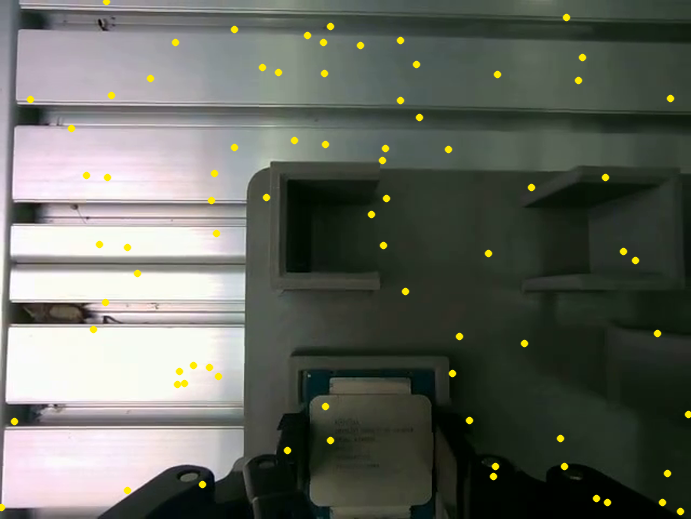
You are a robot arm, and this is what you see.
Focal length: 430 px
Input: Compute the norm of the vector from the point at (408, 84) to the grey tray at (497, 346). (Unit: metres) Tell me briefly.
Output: Around 0.111 m, point to point.
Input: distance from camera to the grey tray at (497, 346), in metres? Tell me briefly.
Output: 0.165 m, roughly.
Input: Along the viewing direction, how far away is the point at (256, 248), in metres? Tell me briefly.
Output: Around 0.166 m.
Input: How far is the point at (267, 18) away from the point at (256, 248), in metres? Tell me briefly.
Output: About 0.097 m.
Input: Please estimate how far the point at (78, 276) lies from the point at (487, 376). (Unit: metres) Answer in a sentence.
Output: I get 0.167 m.
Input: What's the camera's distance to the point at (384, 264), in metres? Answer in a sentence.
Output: I'd say 0.166 m.
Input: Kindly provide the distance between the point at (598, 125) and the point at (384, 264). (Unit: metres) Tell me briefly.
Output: approx 0.109 m
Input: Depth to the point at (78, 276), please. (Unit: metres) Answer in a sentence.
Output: It's roughly 0.170 m from the lens.
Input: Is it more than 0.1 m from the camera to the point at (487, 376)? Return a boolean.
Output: true
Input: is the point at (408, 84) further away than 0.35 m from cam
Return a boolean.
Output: false
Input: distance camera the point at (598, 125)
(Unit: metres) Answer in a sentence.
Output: I'd say 0.178 m.
